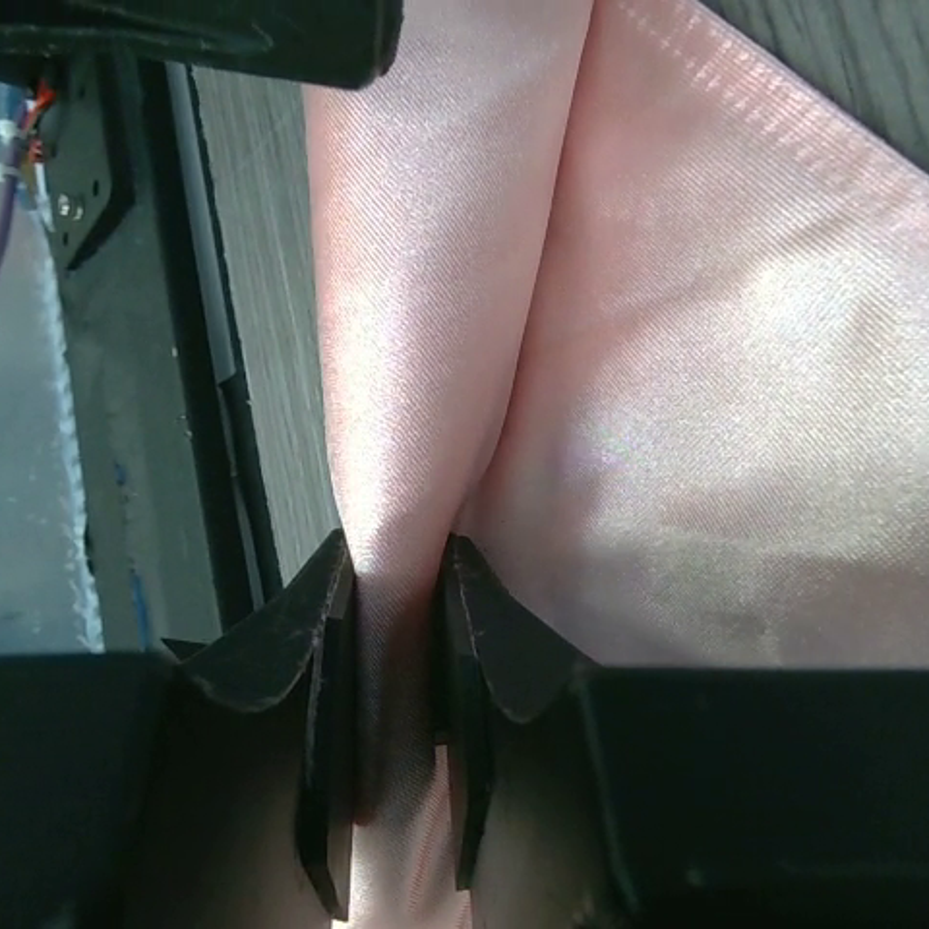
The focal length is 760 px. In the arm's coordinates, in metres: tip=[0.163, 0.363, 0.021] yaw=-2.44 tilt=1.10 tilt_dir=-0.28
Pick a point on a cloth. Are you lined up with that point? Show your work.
Cloth: pixel (662, 337)
Going straight down, the gripper lands at: (441, 550)
Offset right in the image ≈ 0.051 m
Offset up in the image ≈ 0.038 m
Image right, in the arm's axes = (cos(yaw), sin(yaw)) = (cos(-2.44), sin(-2.44)) = (-0.764, -0.645)
Image up, in the arm's axes = (-sin(yaw), cos(yaw)) = (0.645, -0.764)
Move = offset right · image right + offset up · image up = 0.051 · (-0.764, -0.645) + 0.038 · (0.645, -0.764) = (-0.014, -0.062) m
Target = tip + move = (0.163, 0.363) + (-0.014, -0.062) = (0.149, 0.301) m
Distance to move = √((-0.014)² + (-0.062)²) = 0.064 m
Lined up (within 0.02 m)? 0.064 ≥ 0.02, so no
